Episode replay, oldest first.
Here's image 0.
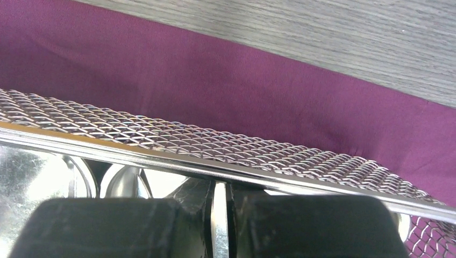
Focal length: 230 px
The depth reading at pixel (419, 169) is 6.8 in.
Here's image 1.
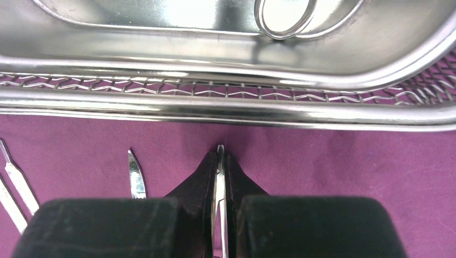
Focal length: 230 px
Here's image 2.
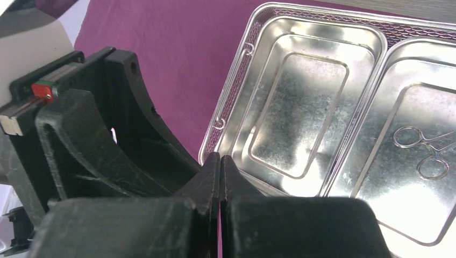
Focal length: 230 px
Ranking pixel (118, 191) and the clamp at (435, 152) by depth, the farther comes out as the clamp at (435, 152).
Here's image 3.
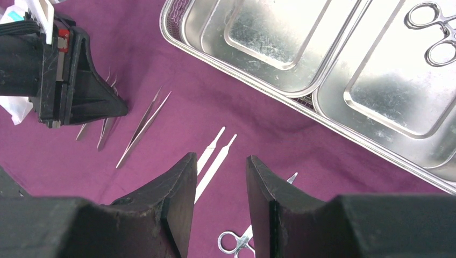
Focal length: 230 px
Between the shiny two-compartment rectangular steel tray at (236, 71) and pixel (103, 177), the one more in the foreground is the shiny two-compartment rectangular steel tray at (236, 71).
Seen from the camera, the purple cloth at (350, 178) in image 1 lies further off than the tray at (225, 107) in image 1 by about 3.8 in.
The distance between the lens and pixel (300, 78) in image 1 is 2.8 in.
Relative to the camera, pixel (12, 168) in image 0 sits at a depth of 5.7 in.
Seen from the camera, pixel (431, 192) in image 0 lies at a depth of 7.1 in.
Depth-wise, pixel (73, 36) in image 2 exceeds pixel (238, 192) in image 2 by 22.8 in.
